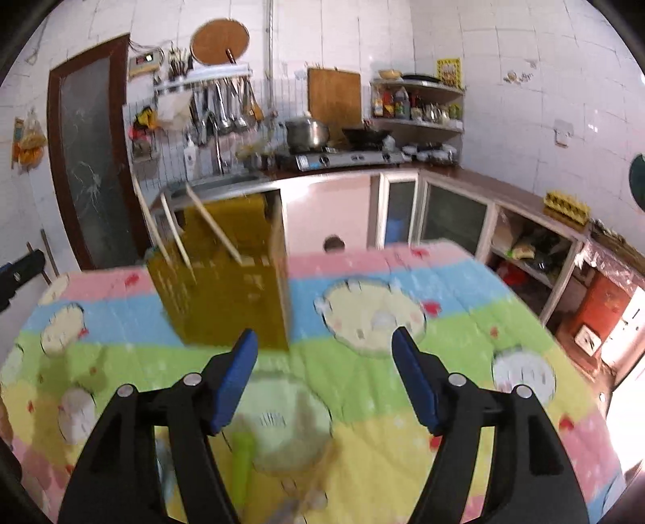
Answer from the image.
distance camera to the spot at pixel (313, 444)	18.9cm
the green-handled strainer at (242, 467) camera range	15.9cm
camera-to-spot at pixel (256, 142) distance	140.0cm
range to the spot at pixel (303, 277)	40.5cm
the spot at pixel (465, 343) observed depth	27.1cm
the spot at pixel (240, 295)/the spot at pixel (354, 169) farther from lens	the spot at pixel (354, 169)
the spot at pixel (463, 213) depth value	125.8cm
